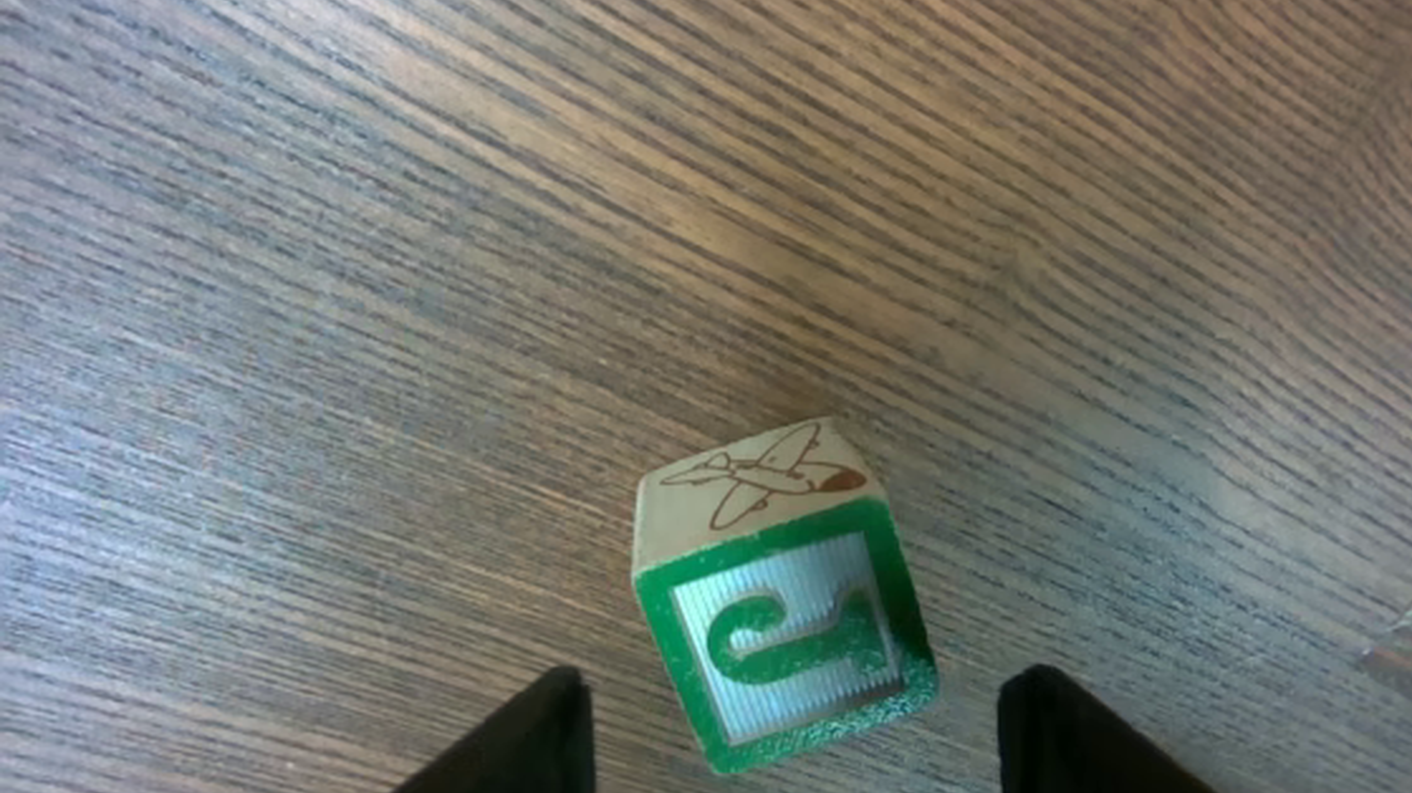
Operator: Before the grasp: does the green-faced cube at (771,572) fit within a 0.01m grip aperture? Return a boolean.
Robot: false
Operator: the depth at the green-faced cube at (771,572) in m?
Robot: Close to 0.090m.
